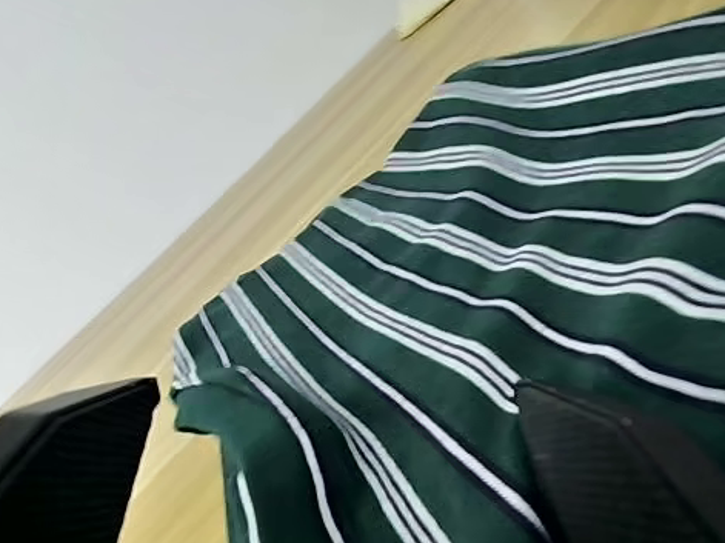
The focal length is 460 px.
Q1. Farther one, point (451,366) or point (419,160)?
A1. point (419,160)

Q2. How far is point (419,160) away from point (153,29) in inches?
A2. 18.3 in

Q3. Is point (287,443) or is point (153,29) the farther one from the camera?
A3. point (153,29)

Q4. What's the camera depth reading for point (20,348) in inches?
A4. 20.7 in

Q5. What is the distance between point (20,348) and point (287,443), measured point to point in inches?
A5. 22.2 in

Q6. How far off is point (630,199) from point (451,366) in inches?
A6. 3.0 in

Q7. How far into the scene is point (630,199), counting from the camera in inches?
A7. 5.9 in

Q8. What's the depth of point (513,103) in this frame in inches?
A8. 8.9 in

